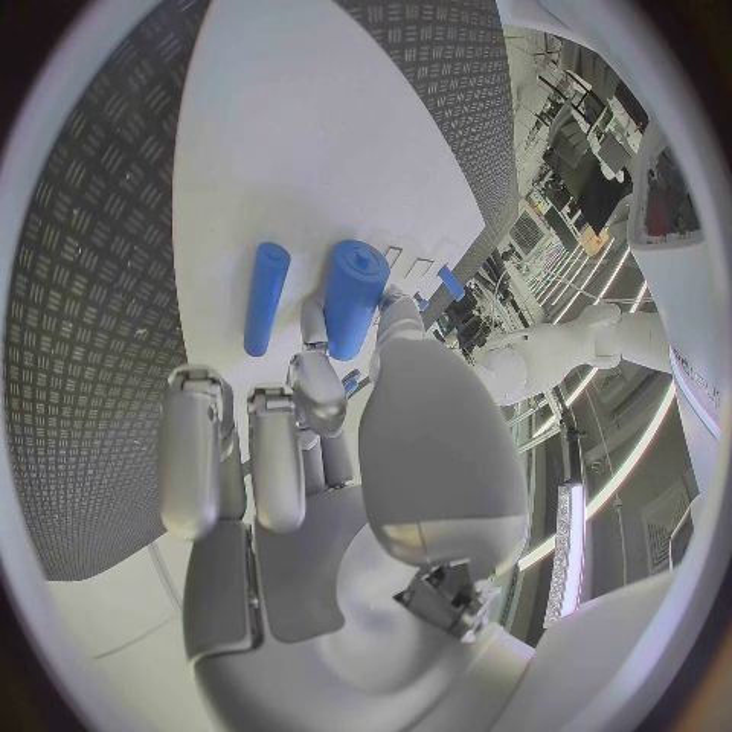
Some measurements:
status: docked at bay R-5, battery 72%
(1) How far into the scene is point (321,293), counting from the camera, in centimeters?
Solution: About 13.1 centimeters
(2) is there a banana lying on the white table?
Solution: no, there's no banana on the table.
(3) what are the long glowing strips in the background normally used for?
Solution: they're normally used to light up a room.
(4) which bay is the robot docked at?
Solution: it's docked at bay R-5.
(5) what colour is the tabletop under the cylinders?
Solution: the tabletop is white.
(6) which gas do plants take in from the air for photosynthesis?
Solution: plants take in carbon dioxide for photosynthesis.
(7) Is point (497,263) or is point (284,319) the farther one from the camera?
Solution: Point (497,263)
